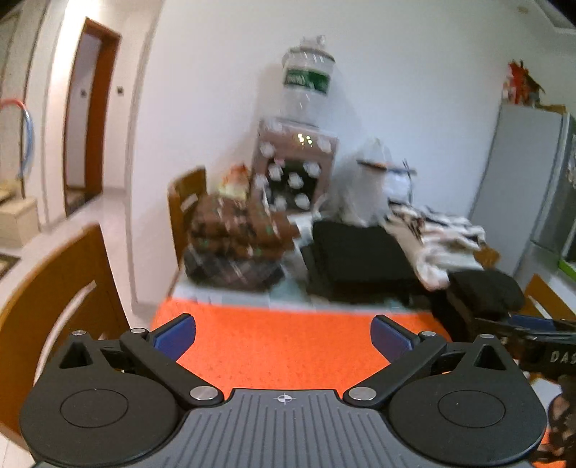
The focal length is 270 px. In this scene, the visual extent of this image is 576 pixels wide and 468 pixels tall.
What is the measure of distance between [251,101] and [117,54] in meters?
2.568

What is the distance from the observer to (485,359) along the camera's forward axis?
2.81 inches

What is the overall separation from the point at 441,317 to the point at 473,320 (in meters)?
0.119

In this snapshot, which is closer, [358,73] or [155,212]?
[358,73]

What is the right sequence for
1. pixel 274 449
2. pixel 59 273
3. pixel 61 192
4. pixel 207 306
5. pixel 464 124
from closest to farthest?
pixel 274 449
pixel 59 273
pixel 207 306
pixel 464 124
pixel 61 192

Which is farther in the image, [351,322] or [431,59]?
[431,59]

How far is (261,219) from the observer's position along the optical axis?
573mm

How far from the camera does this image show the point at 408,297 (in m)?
0.628

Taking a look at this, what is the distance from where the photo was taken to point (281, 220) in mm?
553

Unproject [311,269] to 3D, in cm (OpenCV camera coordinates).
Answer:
(5.9, 4.0, 60.2)

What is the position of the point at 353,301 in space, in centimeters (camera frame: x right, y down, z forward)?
(15.3, 11.1, 58.6)

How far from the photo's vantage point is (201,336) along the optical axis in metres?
0.421

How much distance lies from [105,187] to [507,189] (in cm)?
393.9

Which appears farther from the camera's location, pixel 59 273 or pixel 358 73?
pixel 358 73

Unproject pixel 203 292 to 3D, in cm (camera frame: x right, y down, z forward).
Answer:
(-16.4, 8.3, 52.4)

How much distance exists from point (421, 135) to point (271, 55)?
2.593 ft

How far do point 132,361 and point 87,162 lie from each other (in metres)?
3.481

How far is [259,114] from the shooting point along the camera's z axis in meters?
0.995

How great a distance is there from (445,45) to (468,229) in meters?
1.094

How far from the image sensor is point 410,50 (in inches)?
35.66

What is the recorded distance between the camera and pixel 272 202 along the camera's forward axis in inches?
37.59

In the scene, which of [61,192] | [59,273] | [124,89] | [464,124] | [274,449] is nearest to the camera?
[274,449]

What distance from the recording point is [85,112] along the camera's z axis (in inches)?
84.73
